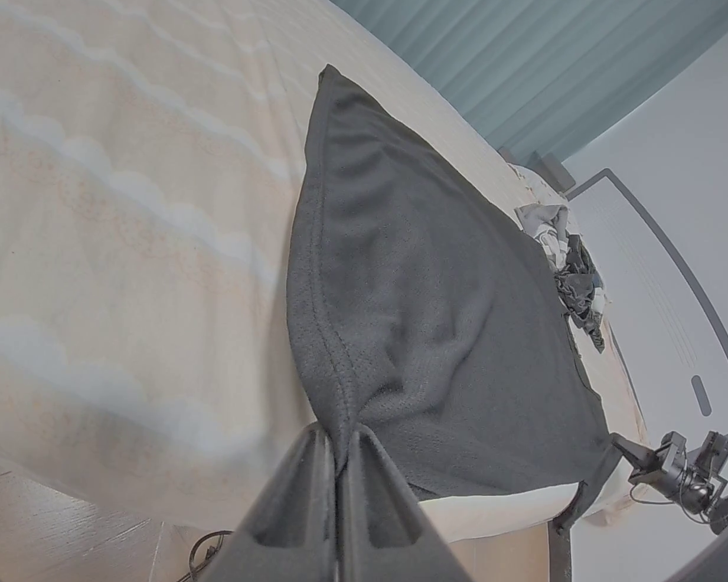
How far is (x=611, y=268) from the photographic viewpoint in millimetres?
1274

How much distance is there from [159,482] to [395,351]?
124mm

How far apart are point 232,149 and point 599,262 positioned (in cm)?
171.5

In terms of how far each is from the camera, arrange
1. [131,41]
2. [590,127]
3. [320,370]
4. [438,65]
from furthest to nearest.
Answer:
[590,127] → [438,65] → [131,41] → [320,370]

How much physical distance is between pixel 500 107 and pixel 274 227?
1879 mm

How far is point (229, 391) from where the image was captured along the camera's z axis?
10.4 cm

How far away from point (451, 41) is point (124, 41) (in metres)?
1.655

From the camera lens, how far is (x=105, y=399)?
0.074 m

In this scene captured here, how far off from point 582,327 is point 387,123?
739 mm

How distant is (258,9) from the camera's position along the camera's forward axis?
12.32 inches

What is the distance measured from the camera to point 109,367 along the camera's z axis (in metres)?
0.078

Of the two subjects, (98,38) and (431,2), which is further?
(431,2)

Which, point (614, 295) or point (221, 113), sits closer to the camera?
point (221, 113)

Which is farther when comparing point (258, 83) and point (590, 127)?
point (590, 127)

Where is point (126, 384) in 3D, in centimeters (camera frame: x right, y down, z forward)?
(-7.6, 3.2, 8.0)

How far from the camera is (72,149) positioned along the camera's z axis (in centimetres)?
8.8

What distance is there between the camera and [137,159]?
0.111 metres

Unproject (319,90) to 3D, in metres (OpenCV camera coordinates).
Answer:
(-0.041, -0.198, 0.265)

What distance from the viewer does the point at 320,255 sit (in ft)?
0.510

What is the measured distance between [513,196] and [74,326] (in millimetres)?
1048

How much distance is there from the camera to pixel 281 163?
18.2 centimetres

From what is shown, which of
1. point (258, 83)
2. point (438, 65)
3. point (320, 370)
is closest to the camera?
point (320, 370)

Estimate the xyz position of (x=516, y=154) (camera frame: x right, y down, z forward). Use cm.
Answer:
(98.6, -85.0, 174.9)
